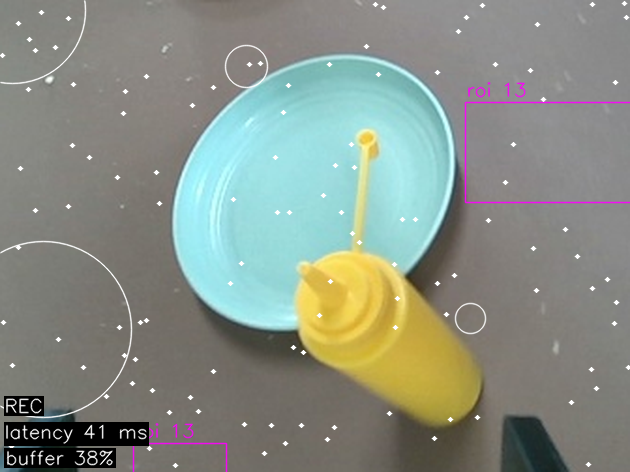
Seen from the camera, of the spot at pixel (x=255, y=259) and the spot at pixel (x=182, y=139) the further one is the spot at pixel (x=182, y=139).
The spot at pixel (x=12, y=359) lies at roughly 544 mm from the camera.
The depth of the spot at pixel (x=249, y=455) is 437 mm.
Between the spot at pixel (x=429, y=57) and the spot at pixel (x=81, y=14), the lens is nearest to the spot at pixel (x=429, y=57).
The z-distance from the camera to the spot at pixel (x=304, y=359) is 448 mm.
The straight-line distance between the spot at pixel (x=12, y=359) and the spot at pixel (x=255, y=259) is 204 mm.
